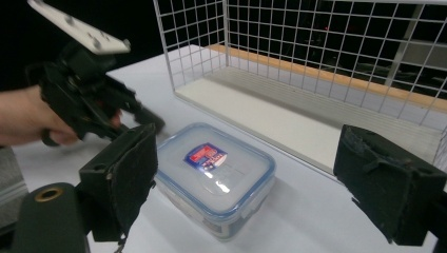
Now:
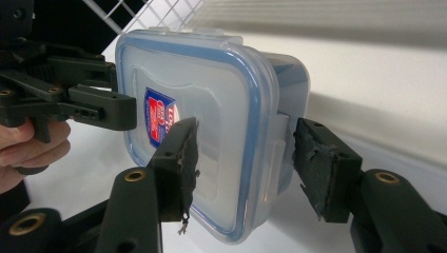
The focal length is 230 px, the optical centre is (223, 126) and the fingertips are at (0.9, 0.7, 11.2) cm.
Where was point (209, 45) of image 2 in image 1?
[271, 75]
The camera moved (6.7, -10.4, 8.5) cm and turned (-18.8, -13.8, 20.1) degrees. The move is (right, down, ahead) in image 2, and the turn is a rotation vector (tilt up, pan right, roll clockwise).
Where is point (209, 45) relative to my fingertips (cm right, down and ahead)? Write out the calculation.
Match in image 1: (271, 75)
Lens distortion: small
Corrected for the turn = (271, 75) rotated by (18.8, 13.8, -20.1) degrees = (304, -50)
Shift in x = 304 − 209 = 95 px
Pixels from centre = 304 − 223 = 81 px
Depth = (focal length × move right − pixels from centre × move ahead) ÷ shift = (230 × 6.7 − 81 × 8.5) ÷ 95 = (1541 − 688.5) ÷ 95 = 852.5 ÷ 95 = 9.0 cm
Right of the camera = (x − centre x) × depth ÷ focal length = (209 − 223) × 9.0 ÷ 230 = -0.5 cm
Down from the camera = (y − centre y) × depth ÷ focal length = (45 − 126) × 9.0 ÷ 230 = -3.2 cm
Offset = (right, down, depth) − fingertips = (-0.5, -3.2, 9.0) − (0.9, 0.7, 11.2) = (-1.4, -3.9, -2.2) cm
Between the fingers? no
